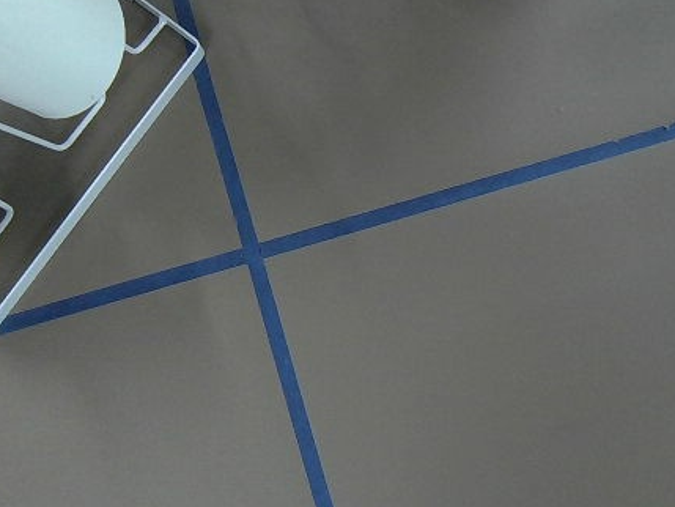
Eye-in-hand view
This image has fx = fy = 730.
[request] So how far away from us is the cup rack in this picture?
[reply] About 17.8 inches
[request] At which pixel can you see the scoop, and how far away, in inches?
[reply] Not in view
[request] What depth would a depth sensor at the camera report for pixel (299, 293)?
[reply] About 17.6 inches
